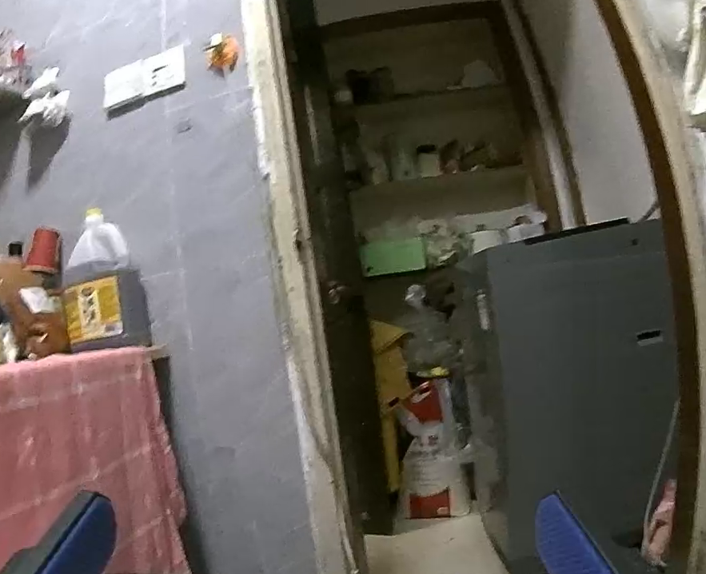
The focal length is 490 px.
For my depth test, please say which of the grey appliance at (577, 369) and point (111, 477) is the farther object. the grey appliance at (577, 369)
